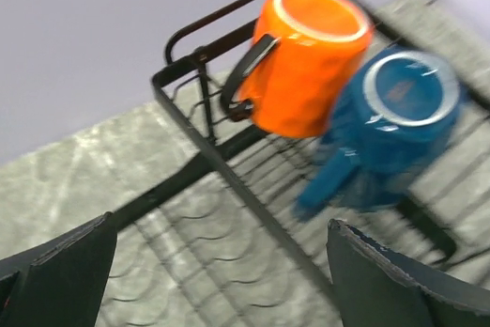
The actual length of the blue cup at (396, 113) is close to 10.8 centimeters.
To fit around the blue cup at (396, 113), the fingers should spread 6.4 centimeters.
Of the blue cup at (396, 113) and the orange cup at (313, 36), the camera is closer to the blue cup.
